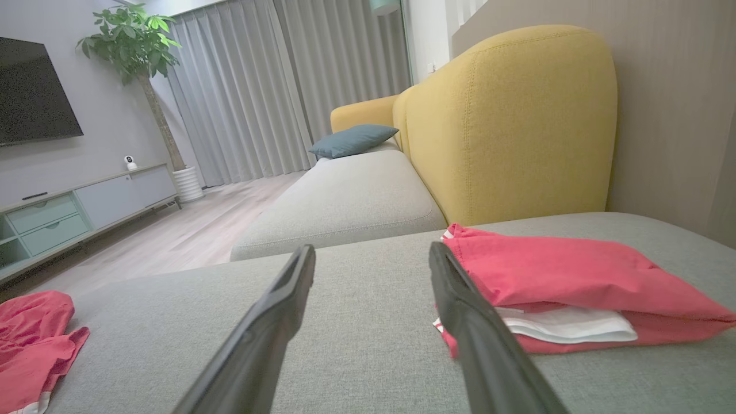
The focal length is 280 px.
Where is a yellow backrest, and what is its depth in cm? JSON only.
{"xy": [509, 115], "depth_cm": 50.7}
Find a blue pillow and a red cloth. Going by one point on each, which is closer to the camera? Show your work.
Blue pillow: pixel (343, 144), depth ≈ 170.1 cm
Red cloth: pixel (535, 273), depth ≈ 25.0 cm
Compare the depths: 25.0 < 170.1
Closer: red cloth
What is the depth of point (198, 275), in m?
0.488
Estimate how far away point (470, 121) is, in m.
0.530
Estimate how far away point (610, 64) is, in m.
0.474
